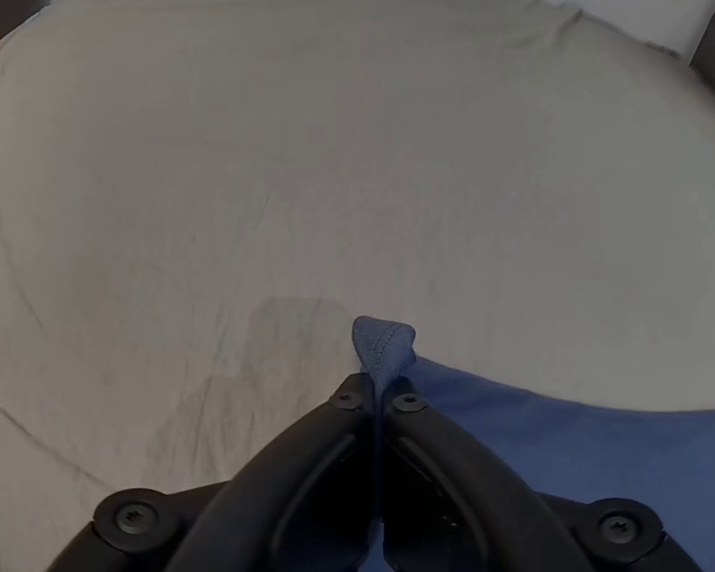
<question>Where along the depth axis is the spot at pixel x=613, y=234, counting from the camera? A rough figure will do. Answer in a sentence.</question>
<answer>The spot at pixel x=613, y=234 sits 22 centimetres from the camera.</answer>
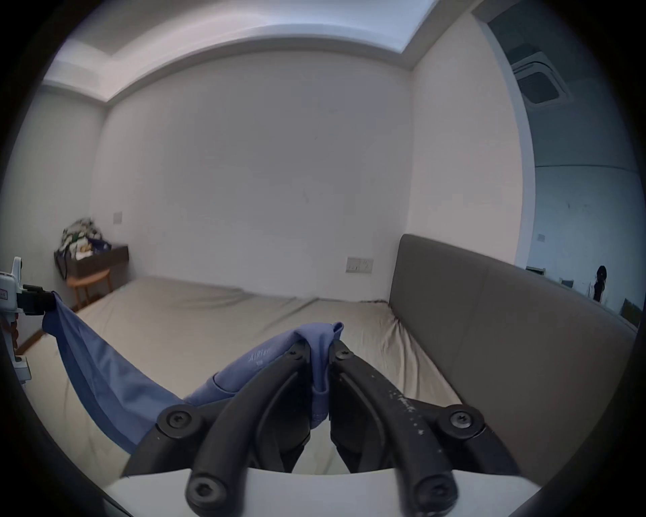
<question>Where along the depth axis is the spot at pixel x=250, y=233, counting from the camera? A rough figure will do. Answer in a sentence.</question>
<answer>The spot at pixel x=250, y=233 sits 117 centimetres from the camera.</answer>
